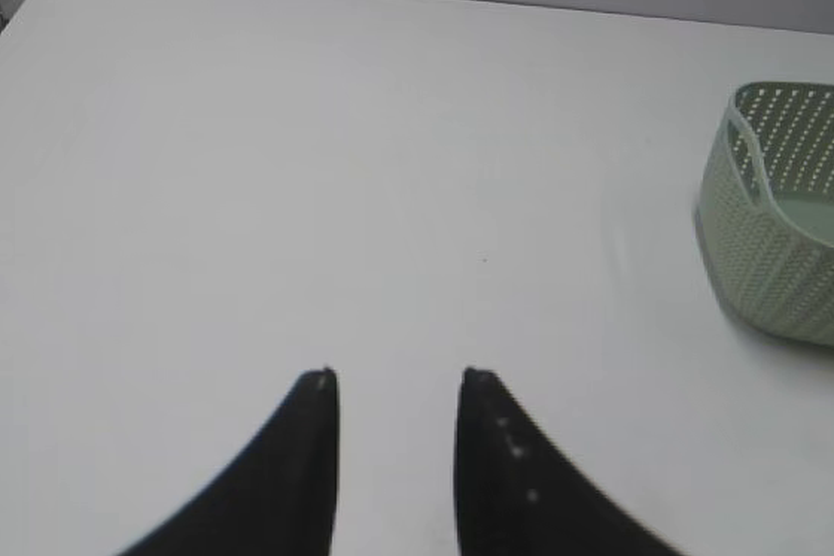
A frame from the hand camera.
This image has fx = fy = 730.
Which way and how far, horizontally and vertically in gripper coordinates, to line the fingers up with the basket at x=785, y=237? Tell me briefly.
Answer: Move the gripper 17.9 centimetres right and 4.9 centimetres down.
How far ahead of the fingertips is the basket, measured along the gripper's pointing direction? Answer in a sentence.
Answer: Along the tool axis, the basket sits beyond the tool tip by 21.3 centimetres.
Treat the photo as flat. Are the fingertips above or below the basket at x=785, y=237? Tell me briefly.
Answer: In the photo, the fingertips are below the basket at x=785, y=237.
